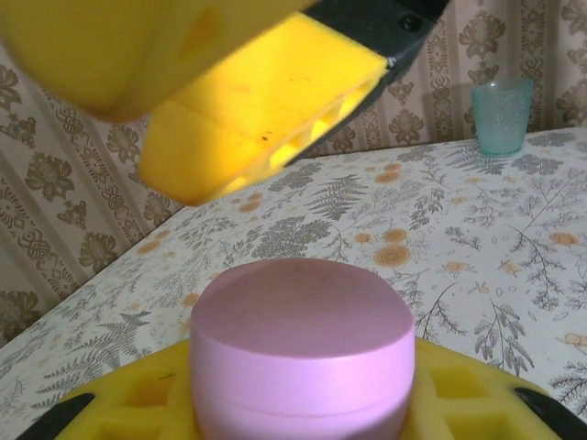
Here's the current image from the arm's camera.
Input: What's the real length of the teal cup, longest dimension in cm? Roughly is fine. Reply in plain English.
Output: close to 11 cm
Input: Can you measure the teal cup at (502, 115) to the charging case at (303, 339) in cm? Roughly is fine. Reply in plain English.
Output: Best guess: 56 cm.
